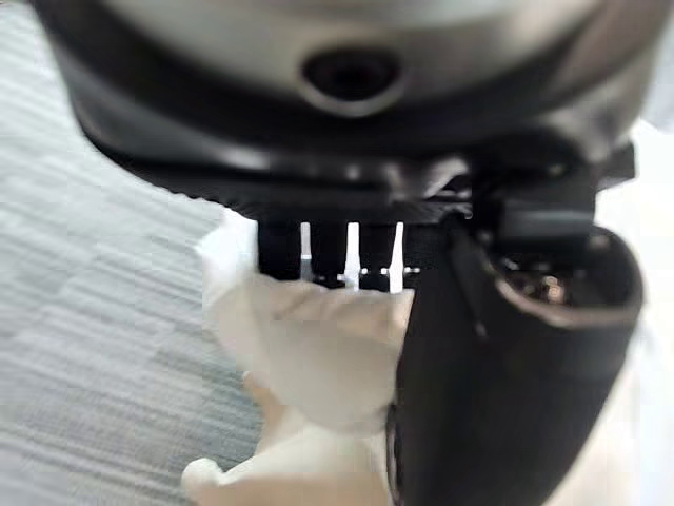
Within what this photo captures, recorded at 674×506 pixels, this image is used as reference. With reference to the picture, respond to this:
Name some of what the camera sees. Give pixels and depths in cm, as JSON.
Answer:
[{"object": "quilt", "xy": [317, 348], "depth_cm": 9.9}]

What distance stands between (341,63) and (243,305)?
0.271 feet

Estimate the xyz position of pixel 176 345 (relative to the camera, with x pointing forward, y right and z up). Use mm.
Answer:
(665, -375, -165)

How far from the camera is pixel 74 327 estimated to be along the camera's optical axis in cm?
61.4

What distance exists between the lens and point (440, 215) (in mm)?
67

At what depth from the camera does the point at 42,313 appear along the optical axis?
606 mm

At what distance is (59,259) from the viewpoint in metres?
0.66

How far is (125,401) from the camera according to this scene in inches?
23.17

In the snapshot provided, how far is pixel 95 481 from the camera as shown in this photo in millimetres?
519

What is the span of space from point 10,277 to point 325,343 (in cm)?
85.2

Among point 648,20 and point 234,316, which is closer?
point 648,20

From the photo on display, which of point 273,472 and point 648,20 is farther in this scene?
point 273,472

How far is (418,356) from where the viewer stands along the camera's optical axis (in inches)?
2.38

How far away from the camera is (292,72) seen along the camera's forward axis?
0.05 meters

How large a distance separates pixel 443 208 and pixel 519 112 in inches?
0.84

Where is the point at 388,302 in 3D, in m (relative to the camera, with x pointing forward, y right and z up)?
(0.101, 0.012, -0.011)

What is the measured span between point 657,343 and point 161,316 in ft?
2.56

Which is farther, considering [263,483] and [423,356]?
[263,483]
